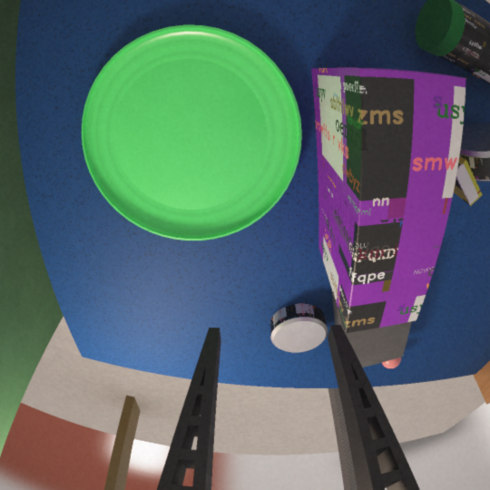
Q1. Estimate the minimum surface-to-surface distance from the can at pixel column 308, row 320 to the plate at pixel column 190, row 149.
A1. roughly 149 mm

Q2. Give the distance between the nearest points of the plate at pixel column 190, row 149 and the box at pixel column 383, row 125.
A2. roughly 17 mm

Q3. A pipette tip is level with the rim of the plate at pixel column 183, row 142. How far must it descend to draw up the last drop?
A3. roughly 15 mm

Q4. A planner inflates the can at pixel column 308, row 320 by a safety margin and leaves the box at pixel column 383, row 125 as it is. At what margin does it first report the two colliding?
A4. roughly 95 mm

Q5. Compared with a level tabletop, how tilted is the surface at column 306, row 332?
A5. roughly 0°

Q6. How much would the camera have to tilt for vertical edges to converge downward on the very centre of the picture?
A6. roughly 34°

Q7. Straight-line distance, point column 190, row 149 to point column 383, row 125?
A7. roughly 198 mm

